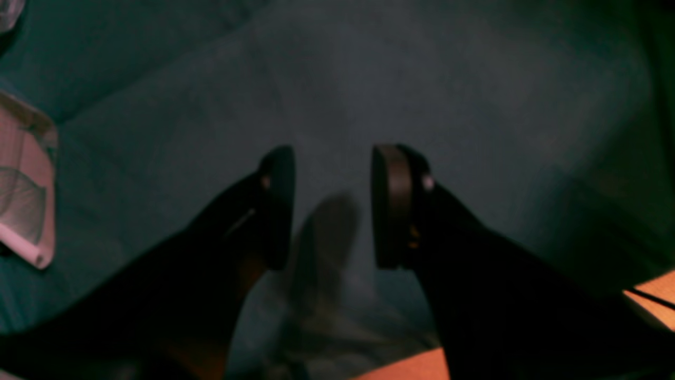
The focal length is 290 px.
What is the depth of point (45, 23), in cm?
16.5
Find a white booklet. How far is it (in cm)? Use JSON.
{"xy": [29, 139], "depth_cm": 18.0}
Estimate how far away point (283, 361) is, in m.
0.156
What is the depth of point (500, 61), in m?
0.114
